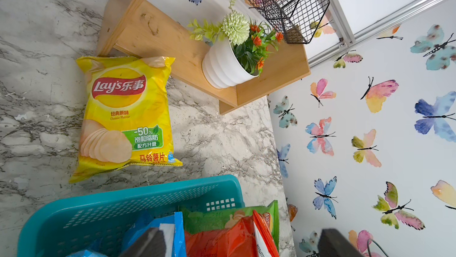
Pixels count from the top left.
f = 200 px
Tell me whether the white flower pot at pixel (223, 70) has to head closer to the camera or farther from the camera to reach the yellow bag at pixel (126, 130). closer
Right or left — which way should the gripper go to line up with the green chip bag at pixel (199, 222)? left
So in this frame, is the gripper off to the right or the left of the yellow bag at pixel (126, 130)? right
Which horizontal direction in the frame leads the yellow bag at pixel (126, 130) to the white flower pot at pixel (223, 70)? right
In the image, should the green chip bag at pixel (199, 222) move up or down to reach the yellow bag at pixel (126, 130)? up
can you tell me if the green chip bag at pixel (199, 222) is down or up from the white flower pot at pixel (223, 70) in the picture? down
